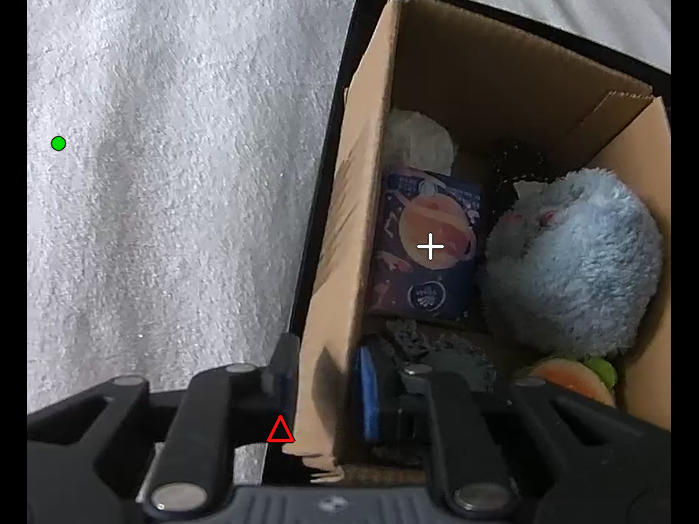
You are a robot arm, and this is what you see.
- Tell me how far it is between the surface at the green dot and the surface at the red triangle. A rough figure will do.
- 22 cm.
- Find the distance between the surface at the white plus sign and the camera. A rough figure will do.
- 22 cm.
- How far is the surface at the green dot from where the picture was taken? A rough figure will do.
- 24 cm.
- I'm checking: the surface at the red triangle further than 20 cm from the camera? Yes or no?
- No.
